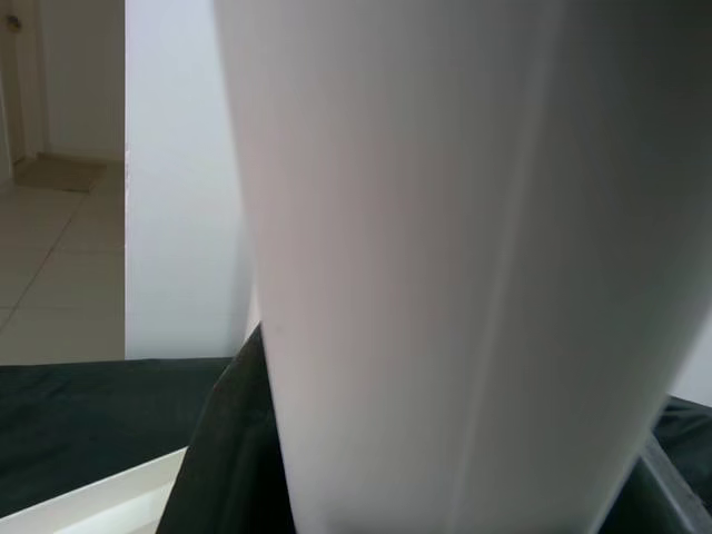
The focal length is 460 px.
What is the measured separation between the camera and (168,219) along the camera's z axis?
477 millimetres

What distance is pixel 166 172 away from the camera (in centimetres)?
46.0

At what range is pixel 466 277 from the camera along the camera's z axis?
0.05 metres

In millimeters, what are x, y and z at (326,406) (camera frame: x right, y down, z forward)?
(-5, 19, 62)

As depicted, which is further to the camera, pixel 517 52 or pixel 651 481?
pixel 651 481

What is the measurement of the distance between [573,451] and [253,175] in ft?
0.18

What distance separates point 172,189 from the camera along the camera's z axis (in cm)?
46.6

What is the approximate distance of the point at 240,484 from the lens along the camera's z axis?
61 mm

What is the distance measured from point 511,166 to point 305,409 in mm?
42

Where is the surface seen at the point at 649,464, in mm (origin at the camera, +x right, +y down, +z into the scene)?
(42, 29, 66)

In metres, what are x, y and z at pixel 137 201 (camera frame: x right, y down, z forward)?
(-0.231, -0.066, 0.466)

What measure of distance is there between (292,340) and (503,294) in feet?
0.09

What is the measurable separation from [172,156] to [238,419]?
0.45m

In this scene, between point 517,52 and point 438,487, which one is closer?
point 517,52

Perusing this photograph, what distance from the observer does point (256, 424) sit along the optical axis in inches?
2.61

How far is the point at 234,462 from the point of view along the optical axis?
0.204 ft

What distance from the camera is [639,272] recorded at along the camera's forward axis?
0.168 ft

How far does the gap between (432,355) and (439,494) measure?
0.93 inches

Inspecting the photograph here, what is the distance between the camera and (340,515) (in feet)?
0.22

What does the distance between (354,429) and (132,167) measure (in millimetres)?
470
